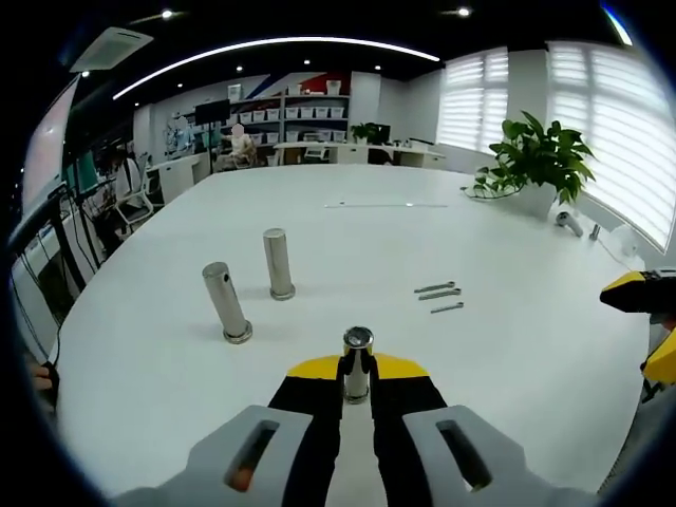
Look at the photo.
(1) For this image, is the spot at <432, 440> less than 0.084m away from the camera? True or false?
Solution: true
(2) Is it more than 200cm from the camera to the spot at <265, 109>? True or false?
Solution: true
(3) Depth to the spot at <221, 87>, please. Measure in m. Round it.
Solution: 3.33m
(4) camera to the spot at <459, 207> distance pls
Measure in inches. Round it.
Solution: 20in
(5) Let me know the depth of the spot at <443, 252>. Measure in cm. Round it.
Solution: 30cm
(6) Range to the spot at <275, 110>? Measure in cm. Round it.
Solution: 397cm
